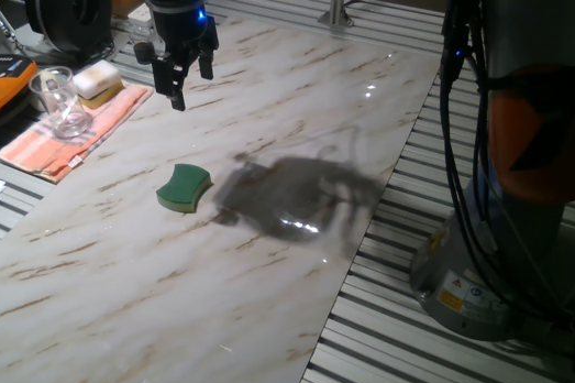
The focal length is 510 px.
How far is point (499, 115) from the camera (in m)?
0.499
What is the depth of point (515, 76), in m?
0.476
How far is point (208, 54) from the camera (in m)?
0.818
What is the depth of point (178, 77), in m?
0.763
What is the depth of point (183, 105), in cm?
79.7
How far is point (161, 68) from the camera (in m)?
0.730
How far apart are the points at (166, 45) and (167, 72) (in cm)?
4.1
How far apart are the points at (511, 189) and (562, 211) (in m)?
0.052
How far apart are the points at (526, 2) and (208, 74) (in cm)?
51.9
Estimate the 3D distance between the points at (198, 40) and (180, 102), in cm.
9.9
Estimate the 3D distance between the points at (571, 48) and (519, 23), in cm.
4.9
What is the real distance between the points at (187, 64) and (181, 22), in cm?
7.1
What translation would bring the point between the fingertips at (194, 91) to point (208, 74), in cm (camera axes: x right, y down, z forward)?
2.2, -3.3, 1.8
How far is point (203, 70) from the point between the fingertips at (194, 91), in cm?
4.5
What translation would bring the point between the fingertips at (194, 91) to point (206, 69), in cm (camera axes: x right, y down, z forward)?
1.9, -4.0, 1.3
